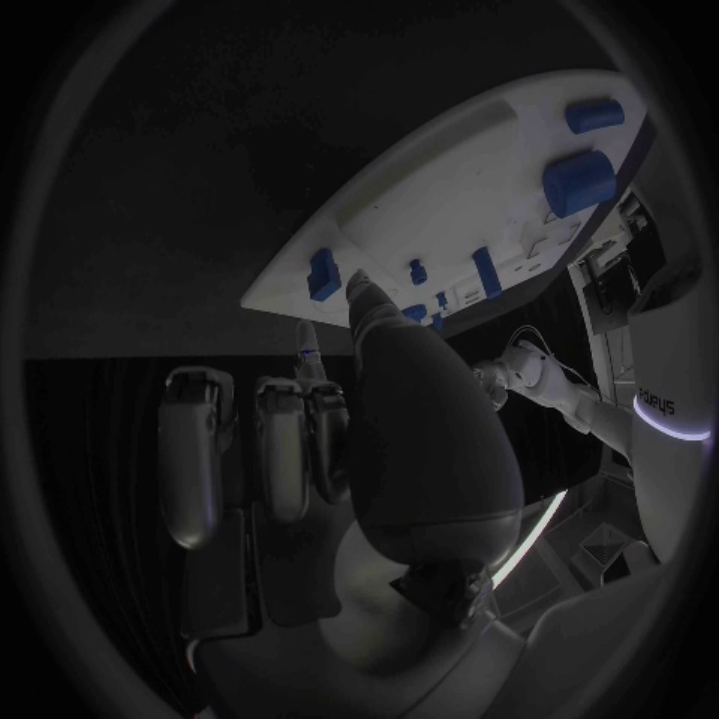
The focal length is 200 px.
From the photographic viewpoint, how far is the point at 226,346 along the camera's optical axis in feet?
0.795

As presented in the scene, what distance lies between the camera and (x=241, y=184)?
3.19 inches

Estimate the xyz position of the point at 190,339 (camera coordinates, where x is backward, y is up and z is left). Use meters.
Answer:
(-0.191, 0.018, 0.194)

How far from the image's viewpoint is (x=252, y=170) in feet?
0.251

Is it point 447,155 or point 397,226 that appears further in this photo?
point 397,226

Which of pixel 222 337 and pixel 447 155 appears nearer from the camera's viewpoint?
pixel 447 155

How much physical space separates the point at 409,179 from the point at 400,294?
0.165 m

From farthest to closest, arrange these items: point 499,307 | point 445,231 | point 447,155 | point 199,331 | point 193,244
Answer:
point 499,307 > point 199,331 > point 445,231 > point 193,244 > point 447,155

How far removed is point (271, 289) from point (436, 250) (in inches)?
5.56

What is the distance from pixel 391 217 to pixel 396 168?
0.024 metres

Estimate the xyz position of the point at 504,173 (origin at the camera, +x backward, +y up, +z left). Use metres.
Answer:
(-0.081, 0.089, -0.090)

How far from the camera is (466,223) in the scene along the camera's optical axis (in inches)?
4.80

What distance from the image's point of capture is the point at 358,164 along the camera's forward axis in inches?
3.63

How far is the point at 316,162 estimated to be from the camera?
85 mm

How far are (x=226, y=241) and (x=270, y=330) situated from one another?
14.0 centimetres

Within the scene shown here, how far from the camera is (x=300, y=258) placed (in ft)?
0.456

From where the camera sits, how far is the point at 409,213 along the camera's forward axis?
105 millimetres

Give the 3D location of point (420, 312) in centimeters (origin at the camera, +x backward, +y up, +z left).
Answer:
(-30.1, 5.7, -10.2)

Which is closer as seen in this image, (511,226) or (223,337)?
(511,226)

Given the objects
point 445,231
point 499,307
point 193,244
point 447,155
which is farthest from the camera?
point 499,307

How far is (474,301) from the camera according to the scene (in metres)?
0.340

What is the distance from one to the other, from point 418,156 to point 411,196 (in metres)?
0.019

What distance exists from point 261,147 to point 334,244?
7.5 centimetres
